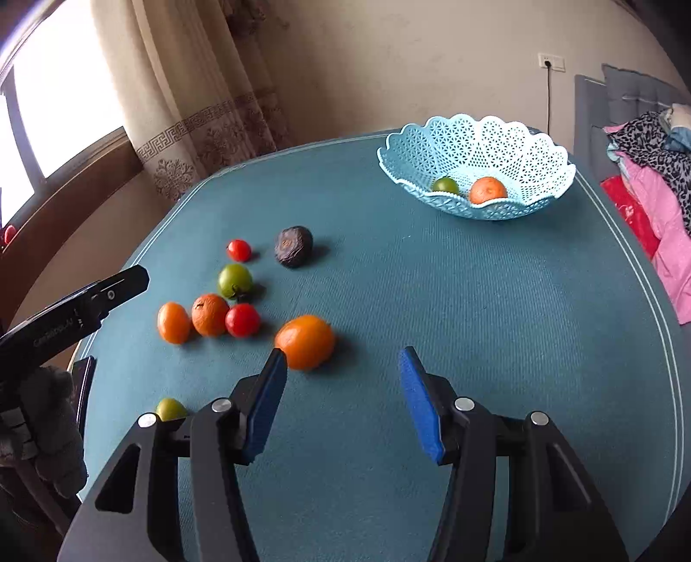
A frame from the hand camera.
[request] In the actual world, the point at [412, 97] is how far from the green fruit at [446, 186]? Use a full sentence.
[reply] From the point at [412, 97] to the green fruit at [446, 186] it is 126.3cm.
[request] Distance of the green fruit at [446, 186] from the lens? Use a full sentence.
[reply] Measured from the camera, the green fruit at [446, 186] is 24.0cm away.
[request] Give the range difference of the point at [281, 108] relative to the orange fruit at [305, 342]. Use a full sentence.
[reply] The range offset of the point at [281, 108] beyond the orange fruit at [305, 342] is 106.7cm.
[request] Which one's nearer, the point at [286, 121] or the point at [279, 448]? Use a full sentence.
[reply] For the point at [286, 121] versus the point at [279, 448], closer to the camera is the point at [279, 448].
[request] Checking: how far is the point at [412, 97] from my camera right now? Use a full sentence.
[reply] The depth of the point at [412, 97] is 110.2cm.
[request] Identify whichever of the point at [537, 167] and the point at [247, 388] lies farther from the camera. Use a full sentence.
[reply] Seen from the camera, of the point at [537, 167] and the point at [247, 388] the further one is the point at [537, 167].
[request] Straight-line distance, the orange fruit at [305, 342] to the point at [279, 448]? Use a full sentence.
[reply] The direct distance between the orange fruit at [305, 342] and the point at [279, 448] works out to 7.6cm.
